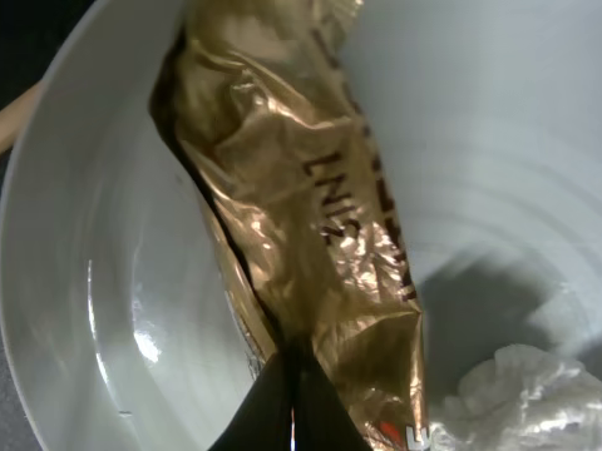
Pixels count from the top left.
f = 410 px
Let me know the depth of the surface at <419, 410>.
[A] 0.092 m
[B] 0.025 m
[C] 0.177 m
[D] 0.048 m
[A] 0.092 m

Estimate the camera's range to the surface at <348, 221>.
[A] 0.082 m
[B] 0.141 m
[A] 0.082 m

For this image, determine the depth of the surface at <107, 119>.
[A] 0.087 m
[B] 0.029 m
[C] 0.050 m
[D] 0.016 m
[A] 0.087 m

